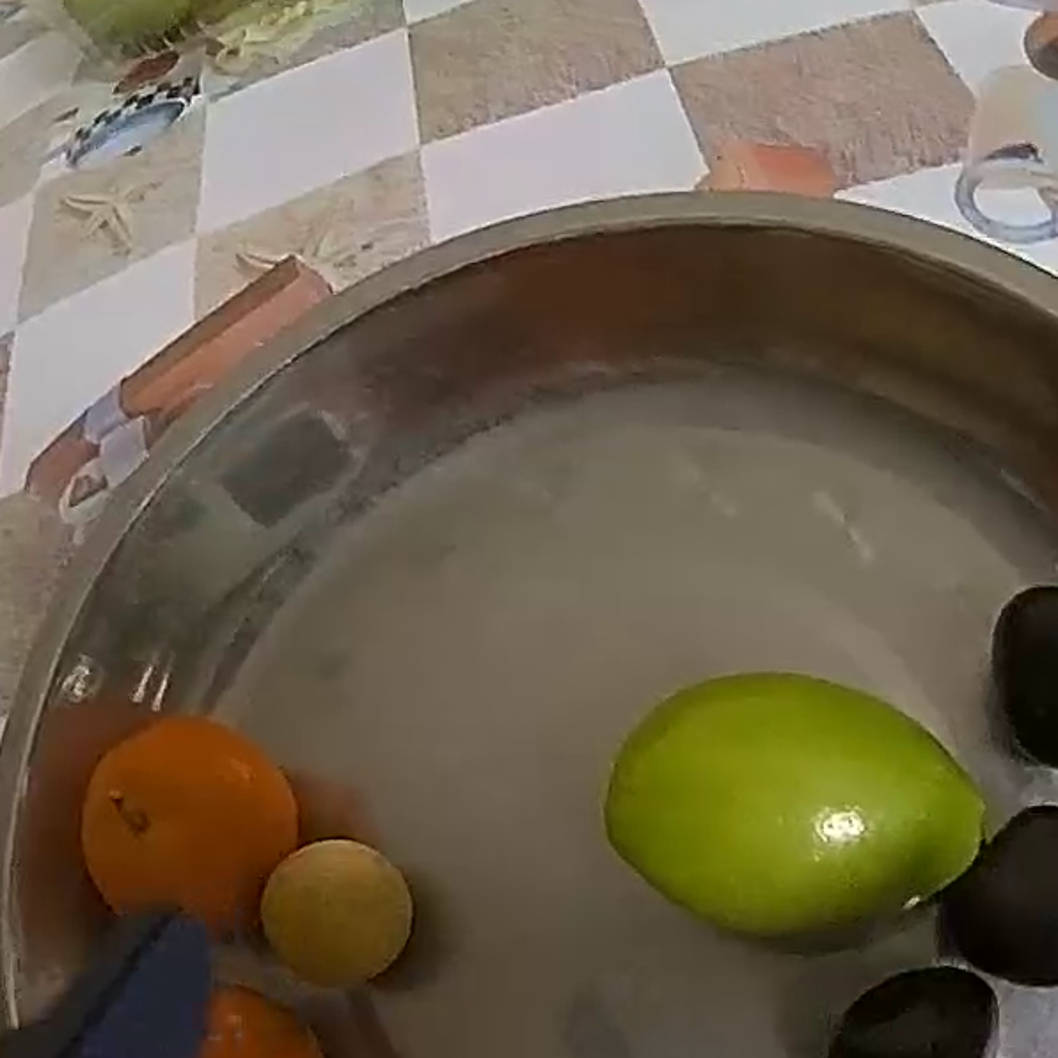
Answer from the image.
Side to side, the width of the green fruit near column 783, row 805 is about 36 millimeters.
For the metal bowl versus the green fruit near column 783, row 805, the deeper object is the metal bowl.
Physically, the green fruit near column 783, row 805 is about 54 millimeters in length.
